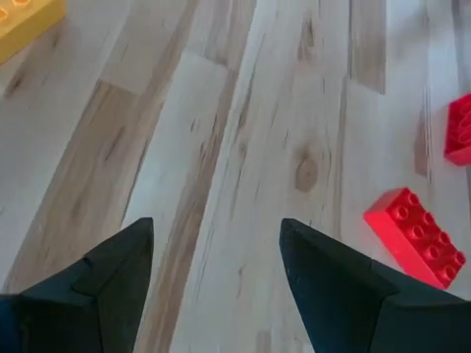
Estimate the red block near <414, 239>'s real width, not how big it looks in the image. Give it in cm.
Width-wise, the red block near <414, 239> comes in at 3.5 centimeters.
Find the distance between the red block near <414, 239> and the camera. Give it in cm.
In this image, the depth of the red block near <414, 239> is roughly 20.6 centimeters.
